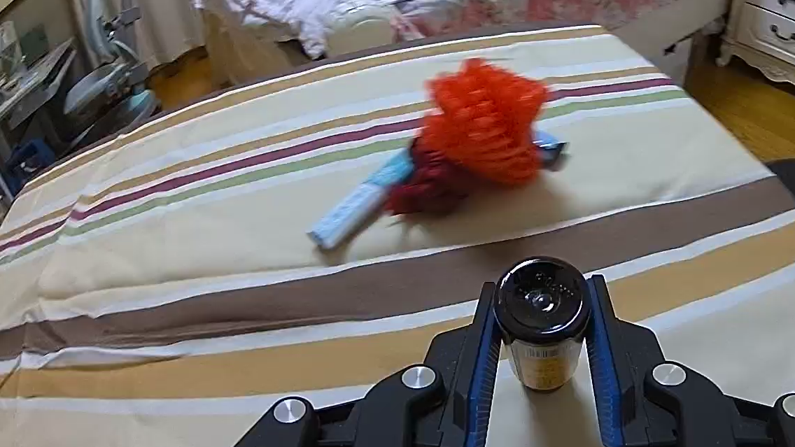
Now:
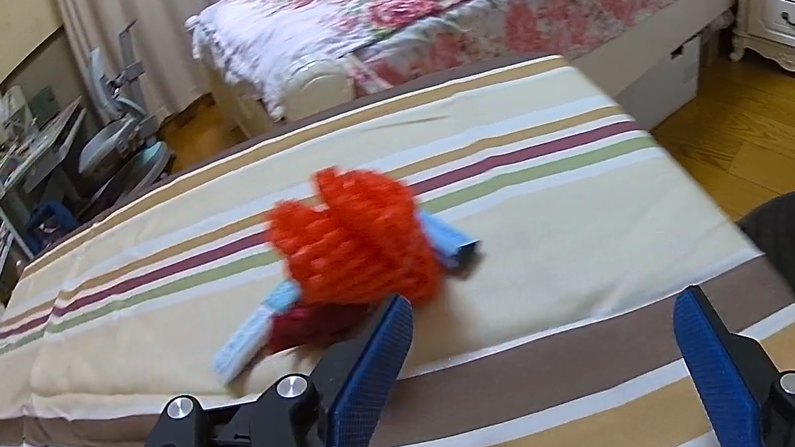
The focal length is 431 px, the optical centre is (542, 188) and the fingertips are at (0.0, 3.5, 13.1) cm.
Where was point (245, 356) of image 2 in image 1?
[352, 223]
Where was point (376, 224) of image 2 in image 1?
[521, 101]
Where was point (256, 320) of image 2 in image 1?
[361, 194]
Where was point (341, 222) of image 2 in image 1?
[492, 96]
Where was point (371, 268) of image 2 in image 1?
[506, 138]
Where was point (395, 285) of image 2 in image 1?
[512, 160]
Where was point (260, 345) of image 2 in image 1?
[367, 215]
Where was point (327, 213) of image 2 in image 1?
[485, 86]
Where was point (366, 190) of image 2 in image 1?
[511, 76]
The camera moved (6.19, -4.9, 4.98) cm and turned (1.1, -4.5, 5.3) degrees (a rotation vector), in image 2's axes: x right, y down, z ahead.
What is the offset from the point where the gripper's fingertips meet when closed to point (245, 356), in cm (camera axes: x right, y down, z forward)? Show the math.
Match in image 1: (352, 223)
Lens distortion: too large to triangulate
Depth ≈ 15.5 cm
Right of the camera ≈ -14.0 cm
Down from the camera ≈ 7.9 cm
From the fingertips = (right, down, depth) - fingertips = (-14.0, 7.9, 15.5) - (0.0, 3.5, 13.1) = (-14.0, 4.4, 2.4) cm
Between the fingers? no
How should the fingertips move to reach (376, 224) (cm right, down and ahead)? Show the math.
Match in image 1: (521, 101)
Lens distortion: small
Without the rotation = (521, 101) rotated by (-1.1, 4.5, -5.3) degrees = (547, 110)
Shift in x = 547 - 376 = 171 px
Pixels from centre = 547 - 542 = 5 px
Depth = (focal length · move right - pixels from centre · move ahead) / shift = (431 · 6.19 - 5 · 4.98) / 171 = (2667.89 - 24.9) / 171 = 2642.99 / 171 = 15.5 cm
Right of the camera ≈ -6.3 cm
Down from the camera ≈ 1.4 cm
From the fingertips = (right, down, depth) - fingertips = (-6.3, 1.4, 15.5) - (0.0, 3.5, 13.1) = (-6.3, -2.1, 2.4) cm
Between the fingers? no
